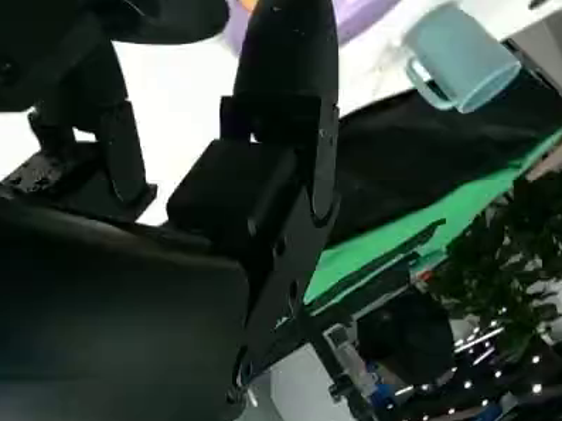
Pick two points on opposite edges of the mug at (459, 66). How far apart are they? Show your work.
Physical span ≈ 11.0 cm
Opposite edges: (416, 23), (491, 98)
Apparent span = √((491 - 416)² + (98 - 23)²) = 106 px
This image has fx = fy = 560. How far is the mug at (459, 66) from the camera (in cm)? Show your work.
Depth = focal length · physical span / apparent span = 560 · 11.0 / 106 = 58.1 cm
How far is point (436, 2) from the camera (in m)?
0.552
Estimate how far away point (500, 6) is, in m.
0.639
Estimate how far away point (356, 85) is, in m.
0.597
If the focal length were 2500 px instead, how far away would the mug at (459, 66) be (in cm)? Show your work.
Depth = focal length · physical span / apparent span = 2500 · 11.0 / 106 = 259.4 cm
